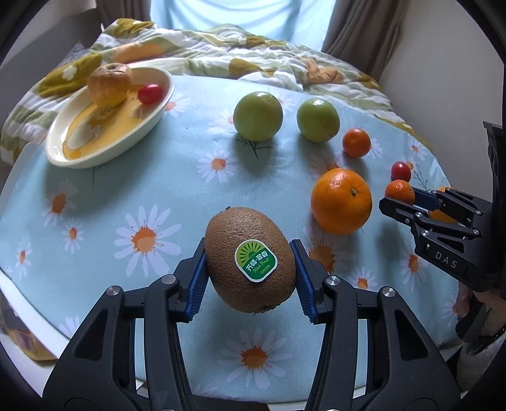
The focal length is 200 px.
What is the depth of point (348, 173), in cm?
15.2
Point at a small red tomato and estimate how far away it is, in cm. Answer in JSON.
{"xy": [150, 94], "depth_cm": 20.3}
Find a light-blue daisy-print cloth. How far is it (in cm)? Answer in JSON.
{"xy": [133, 196], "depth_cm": 16.1}
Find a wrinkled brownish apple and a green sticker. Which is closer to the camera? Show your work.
Wrinkled brownish apple: pixel (109, 84), depth ~ 16.8 cm
Green sticker: pixel (250, 258), depth ~ 9.0 cm
Depths: 9.0 < 16.8
Closer: green sticker
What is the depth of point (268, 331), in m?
0.12
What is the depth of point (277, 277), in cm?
8.9
